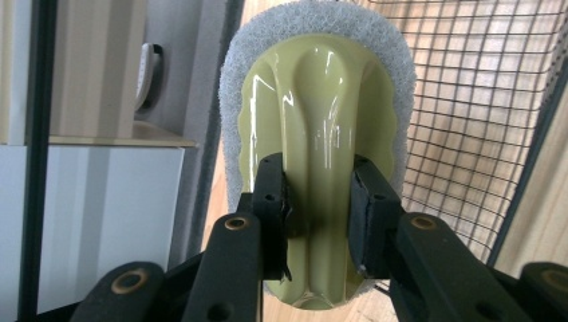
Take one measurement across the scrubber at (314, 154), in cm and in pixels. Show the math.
Real size ≈ 7.4 cm
Opposite edges: (224, 145), (404, 164)
Size in the image = sqrt((404 - 224)^2 + (164 - 145)^2) = 181 px
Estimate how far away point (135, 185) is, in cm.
127.8
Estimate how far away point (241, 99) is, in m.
0.11
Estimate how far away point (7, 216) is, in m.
1.02
